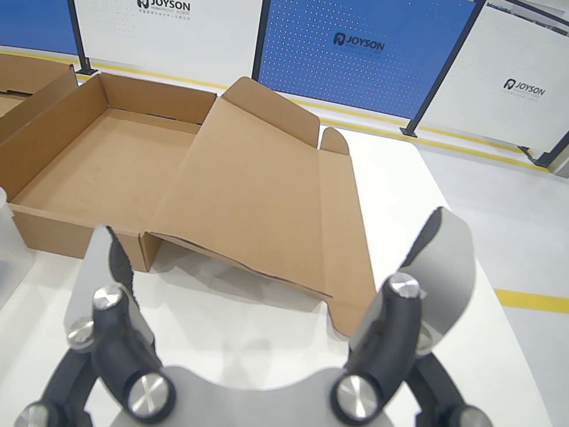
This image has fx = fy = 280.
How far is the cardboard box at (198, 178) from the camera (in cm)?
37.9
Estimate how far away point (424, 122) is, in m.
2.471
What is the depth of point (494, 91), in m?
2.187
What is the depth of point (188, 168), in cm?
33.1
